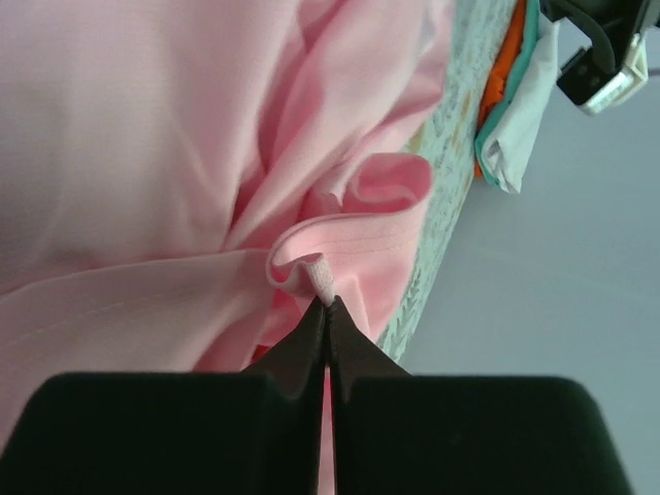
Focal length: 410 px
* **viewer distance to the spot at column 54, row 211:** 10.5 cm
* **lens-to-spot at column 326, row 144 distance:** 15.5 cm
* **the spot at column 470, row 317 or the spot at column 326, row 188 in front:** The spot at column 326, row 188
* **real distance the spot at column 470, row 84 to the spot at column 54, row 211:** 49.2 cm
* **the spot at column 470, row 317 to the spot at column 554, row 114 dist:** 41.2 cm
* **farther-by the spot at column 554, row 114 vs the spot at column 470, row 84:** 25.4 cm
